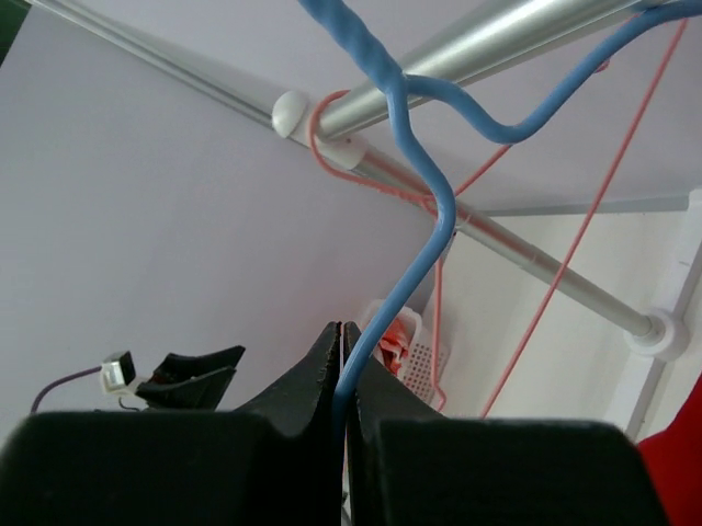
Question: The surface at column 415, row 412: less than 200 millimetres from camera? Reply YES or NO.
Answer: YES

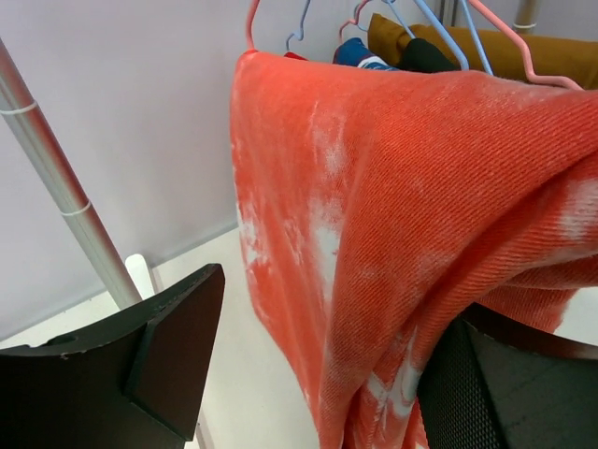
Question: The surface at column 28, row 60: less than 780 millimetres from camera? Reply YES or NO.
Answer: YES

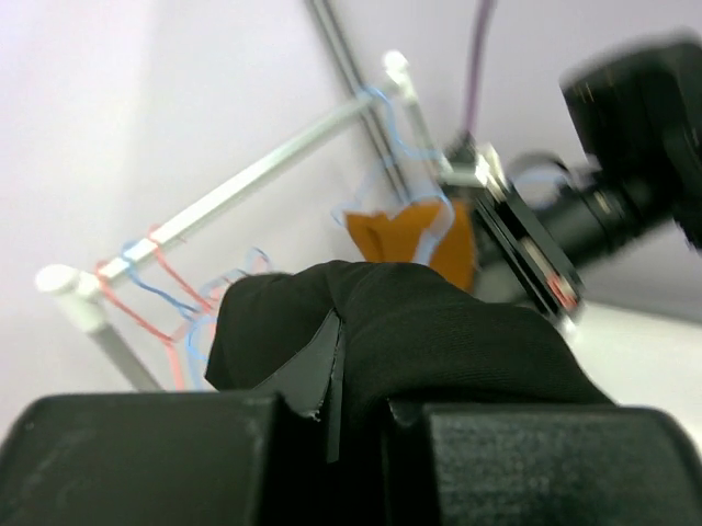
Question: The surface at column 134, row 68: less than 200 millimetres from camera? Reply YES or NO.
Answer: NO

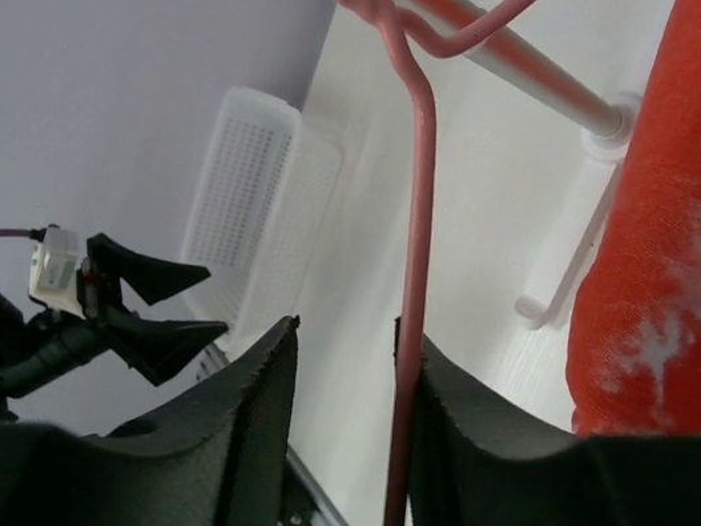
Question: The surface at column 346, row 438: less than 1000 millimetres from camera? Reply YES or NO.
Answer: YES

